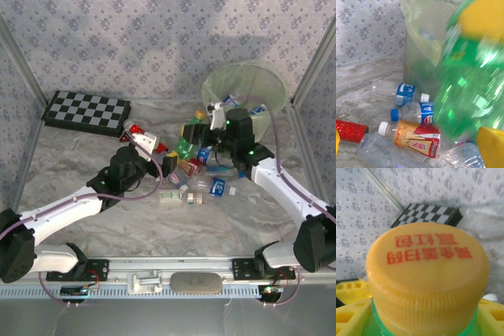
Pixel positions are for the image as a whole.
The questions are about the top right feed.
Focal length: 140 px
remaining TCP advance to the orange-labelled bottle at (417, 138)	131 millimeters
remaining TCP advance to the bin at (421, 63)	261 millimeters
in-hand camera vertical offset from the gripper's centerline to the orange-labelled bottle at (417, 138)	143 millimeters down
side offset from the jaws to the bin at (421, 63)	35 millimeters to the right
